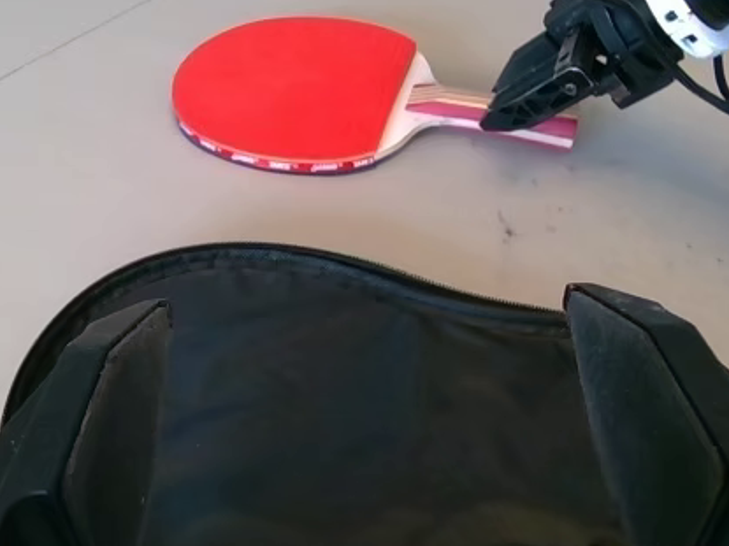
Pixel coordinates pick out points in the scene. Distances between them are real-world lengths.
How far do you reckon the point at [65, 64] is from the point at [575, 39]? 34.0 cm
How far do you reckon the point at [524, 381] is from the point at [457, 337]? 3.5 cm
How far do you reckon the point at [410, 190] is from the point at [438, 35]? 20.4 cm
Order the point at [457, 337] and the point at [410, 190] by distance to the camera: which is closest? the point at [457, 337]
